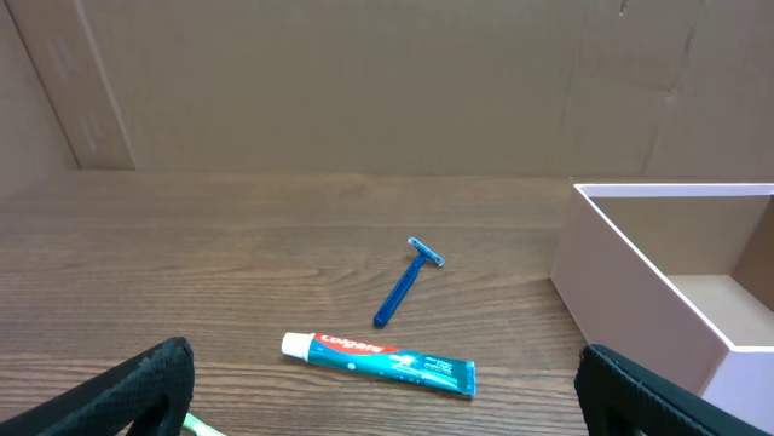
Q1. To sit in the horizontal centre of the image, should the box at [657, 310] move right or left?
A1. left

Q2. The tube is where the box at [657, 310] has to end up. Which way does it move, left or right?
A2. left

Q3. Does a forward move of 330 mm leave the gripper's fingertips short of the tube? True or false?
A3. false

